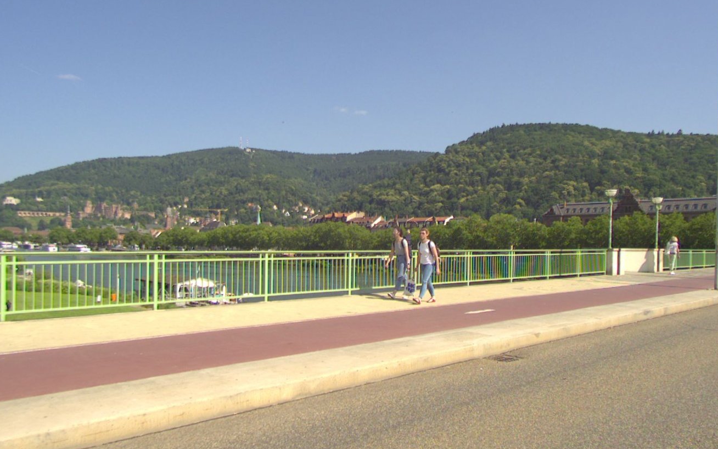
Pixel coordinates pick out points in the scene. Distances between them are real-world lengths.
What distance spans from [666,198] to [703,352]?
71.8ft

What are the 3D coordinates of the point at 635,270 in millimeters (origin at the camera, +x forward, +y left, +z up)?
(25544, -12465, -2046)

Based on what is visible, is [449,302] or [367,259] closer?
[449,302]

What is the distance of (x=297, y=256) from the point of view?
39.1 ft

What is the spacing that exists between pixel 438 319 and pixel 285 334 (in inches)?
117

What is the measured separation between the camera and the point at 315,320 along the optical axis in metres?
8.83

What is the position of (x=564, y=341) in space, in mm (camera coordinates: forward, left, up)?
(8744, -3206, -1771)

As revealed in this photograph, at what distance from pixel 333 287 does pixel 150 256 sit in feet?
14.8

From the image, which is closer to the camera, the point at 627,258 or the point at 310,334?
the point at 310,334

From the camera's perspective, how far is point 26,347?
6210mm

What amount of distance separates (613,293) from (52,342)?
13331mm

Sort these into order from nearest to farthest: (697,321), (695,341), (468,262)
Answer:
(695,341) < (697,321) < (468,262)

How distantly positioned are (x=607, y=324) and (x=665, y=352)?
2.45 m

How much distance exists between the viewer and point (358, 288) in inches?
523

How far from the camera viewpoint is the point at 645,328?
10198mm

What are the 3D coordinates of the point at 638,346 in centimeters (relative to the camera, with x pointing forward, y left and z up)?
(839, -415, -177)

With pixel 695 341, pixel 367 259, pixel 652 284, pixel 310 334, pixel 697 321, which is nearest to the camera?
pixel 310 334

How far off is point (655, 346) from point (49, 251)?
942cm

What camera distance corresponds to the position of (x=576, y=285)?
1702 centimetres

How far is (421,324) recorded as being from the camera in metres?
8.84

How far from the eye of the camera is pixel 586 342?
867cm

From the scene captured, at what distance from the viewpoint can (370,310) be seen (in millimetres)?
10232

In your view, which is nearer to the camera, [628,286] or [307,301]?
[307,301]
